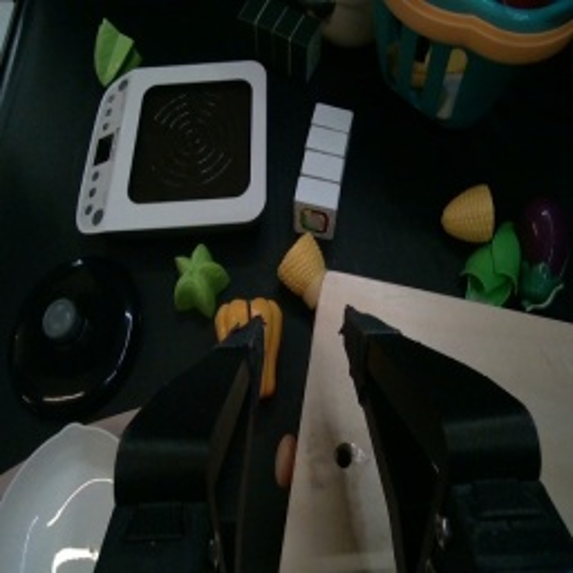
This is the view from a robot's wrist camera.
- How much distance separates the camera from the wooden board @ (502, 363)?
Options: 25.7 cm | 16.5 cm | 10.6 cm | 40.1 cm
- 16.5 cm
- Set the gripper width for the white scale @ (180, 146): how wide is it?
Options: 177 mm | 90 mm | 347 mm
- 177 mm
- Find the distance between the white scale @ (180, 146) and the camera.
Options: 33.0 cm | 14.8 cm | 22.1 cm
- 33.0 cm
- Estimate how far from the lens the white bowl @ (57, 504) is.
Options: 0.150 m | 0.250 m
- 0.250 m
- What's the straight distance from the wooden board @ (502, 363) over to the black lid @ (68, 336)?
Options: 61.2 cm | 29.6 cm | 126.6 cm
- 29.6 cm
